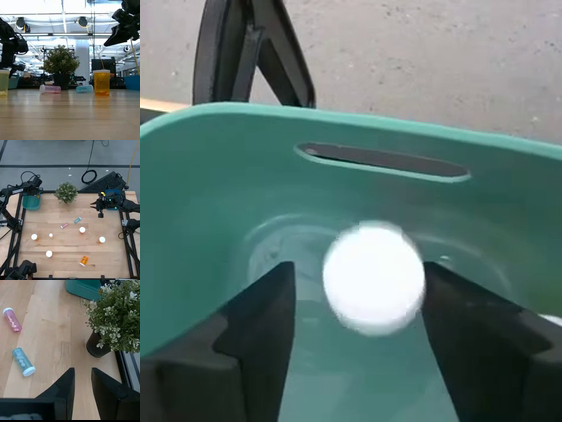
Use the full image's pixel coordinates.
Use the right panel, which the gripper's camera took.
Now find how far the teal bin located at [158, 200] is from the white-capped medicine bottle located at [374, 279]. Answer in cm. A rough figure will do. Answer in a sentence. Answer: Measured point to point, the white-capped medicine bottle located at [374, 279] and the teal bin located at [158, 200] are 7 centimetres apart.
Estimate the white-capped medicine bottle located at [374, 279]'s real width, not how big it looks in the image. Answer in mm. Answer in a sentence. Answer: The breadth of the white-capped medicine bottle located at [374, 279] is about 26 millimetres.
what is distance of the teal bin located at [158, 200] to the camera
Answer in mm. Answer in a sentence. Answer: In camera coordinates, the teal bin located at [158, 200] has a depth of 114 millimetres.
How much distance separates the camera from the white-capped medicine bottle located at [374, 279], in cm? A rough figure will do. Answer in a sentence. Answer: The range from the camera to the white-capped medicine bottle located at [374, 279] is 10 centimetres.
